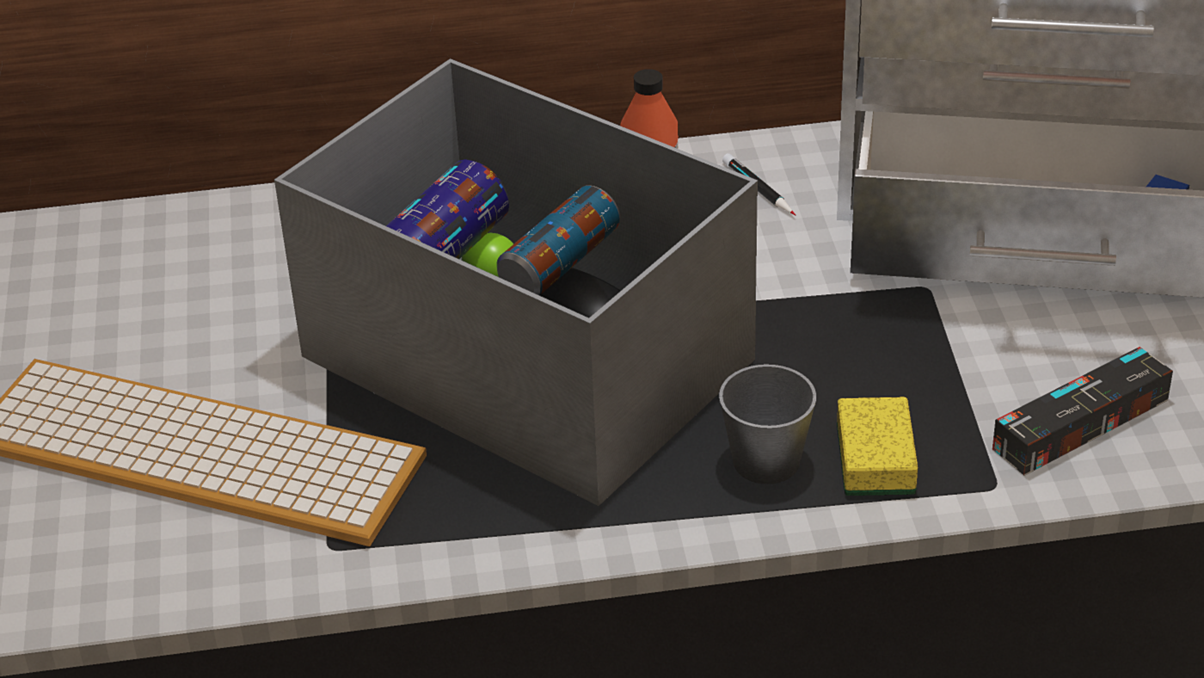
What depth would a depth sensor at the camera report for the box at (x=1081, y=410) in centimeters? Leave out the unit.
208
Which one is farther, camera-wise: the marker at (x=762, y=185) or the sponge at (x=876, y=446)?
marker
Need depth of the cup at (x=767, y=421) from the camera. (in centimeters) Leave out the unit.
210
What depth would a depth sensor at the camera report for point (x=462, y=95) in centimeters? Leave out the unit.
226
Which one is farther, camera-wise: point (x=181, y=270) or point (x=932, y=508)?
point (x=181, y=270)
